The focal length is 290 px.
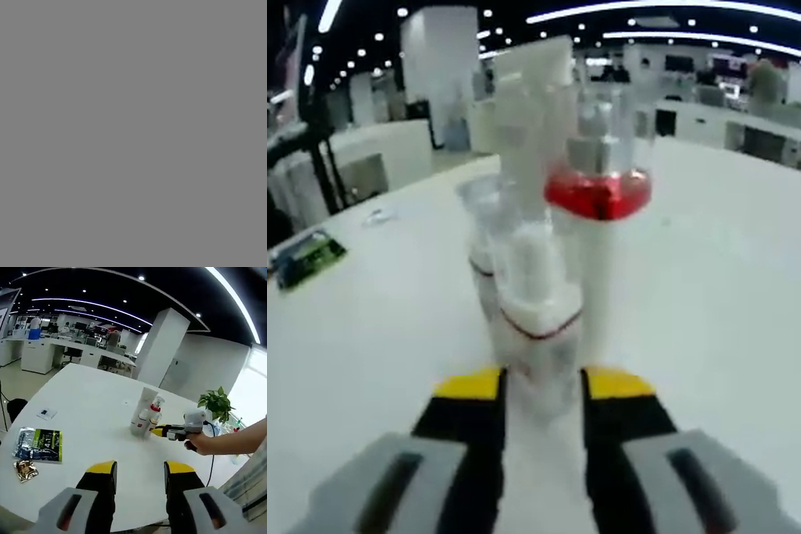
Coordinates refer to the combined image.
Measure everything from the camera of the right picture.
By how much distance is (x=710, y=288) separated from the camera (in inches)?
8.94

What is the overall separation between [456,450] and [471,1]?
5407mm

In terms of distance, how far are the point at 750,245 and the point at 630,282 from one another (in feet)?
0.565

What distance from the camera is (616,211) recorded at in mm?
98

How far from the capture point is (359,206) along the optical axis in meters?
0.482

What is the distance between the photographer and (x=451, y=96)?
375.3 cm

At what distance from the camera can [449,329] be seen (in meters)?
0.222

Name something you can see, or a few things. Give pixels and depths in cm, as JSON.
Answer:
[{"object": "red-collared white spray bottle", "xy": [596, 235], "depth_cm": 10.4}]

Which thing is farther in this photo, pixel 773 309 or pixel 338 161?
pixel 338 161

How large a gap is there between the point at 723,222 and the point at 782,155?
9.111 feet

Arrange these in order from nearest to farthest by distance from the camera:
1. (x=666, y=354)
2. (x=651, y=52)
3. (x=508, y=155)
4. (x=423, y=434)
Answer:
1. (x=423, y=434)
2. (x=508, y=155)
3. (x=666, y=354)
4. (x=651, y=52)

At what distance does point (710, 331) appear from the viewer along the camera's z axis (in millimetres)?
190

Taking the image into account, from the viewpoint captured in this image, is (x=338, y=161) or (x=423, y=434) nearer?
(x=423, y=434)

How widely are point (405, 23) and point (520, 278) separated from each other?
529.8 centimetres

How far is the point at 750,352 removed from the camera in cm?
16.5

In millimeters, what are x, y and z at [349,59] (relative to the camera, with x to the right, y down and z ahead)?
(-3552, -3765, 3577)

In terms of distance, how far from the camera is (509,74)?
0.120 meters

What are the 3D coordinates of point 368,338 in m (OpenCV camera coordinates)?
(-0.140, 0.064, 0.214)
